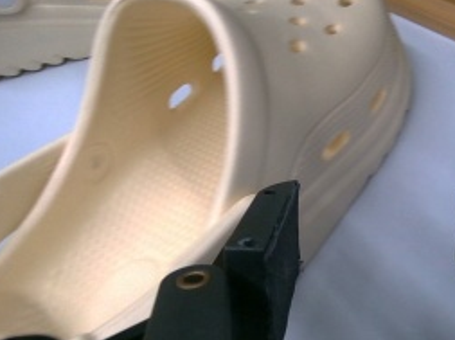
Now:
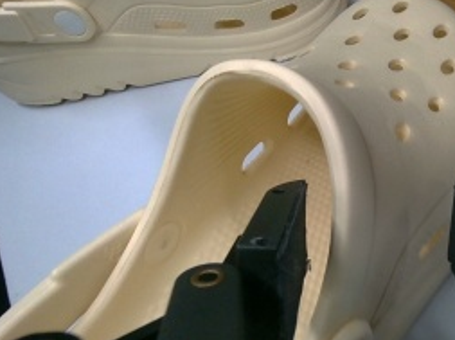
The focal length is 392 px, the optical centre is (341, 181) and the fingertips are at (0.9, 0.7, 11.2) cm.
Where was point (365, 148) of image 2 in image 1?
[258, 57]
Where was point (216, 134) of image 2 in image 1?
[138, 63]
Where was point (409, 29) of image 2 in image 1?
out of view
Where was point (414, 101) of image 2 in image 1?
[312, 26]
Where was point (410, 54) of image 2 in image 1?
out of view
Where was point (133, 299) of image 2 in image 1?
[69, 212]
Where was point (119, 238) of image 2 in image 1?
[50, 155]
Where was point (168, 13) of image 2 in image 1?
out of view
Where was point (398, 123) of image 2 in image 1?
[293, 39]
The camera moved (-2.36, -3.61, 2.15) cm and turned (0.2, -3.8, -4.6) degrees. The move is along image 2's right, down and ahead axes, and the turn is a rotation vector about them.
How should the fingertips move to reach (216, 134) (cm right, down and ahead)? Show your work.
Match in image 1: (138, 63)
Lens distortion: small
Corrected for the turn = (138, 63) rotated by (-0.2, 3.8, 4.6) degrees = (180, 54)
Disparity in y = 54 - 134 = -80 px
Pixels from centre = 54 - 181 = -127 px
Depth = (focal length * move down - pixels from centre * move ahead) / disparity = (392 * (-3.61) - (-127) * 2.15) / (-80) = (-1415.12 - (-273.05)) / (-80) = -1142.07 / (-80) = 14.3 cm
Right of the camera = (x - centre x) * depth / focal length = (216 - 341) * 14.3 / 392 = -4.6 cm
Down from the camera = (y - centre y) * depth / focal length = (134 - 181) * 14.3 / 392 = -1.7 cm
Offset = (right, down, depth) - fingertips = (-4.6, -1.7, 14.3) - (0.9, 0.7, 11.2) = (-5.5, -2.4, 3.1) cm
Between the fingers? no
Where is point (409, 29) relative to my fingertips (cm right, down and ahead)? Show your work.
Match in image 1: out of view, so can't triangulate
Estimated depth ~ 17.2 cm
Right of the camera = (x - centre x) * depth / focal length = (409 - 341) * 17.2 / 392 = 3.0 cm
Down from the camera = (y - centre y) * depth / focal length = (29 - 181) * 17.2 / 392 = -6.7 cm
Offset = (right, down, depth) - fingertips = (3.0, -6.7, 17.2) - (0.9, 0.7, 11.2) = (2.1, -7.4, 6.0) cm
Between the fingers? no
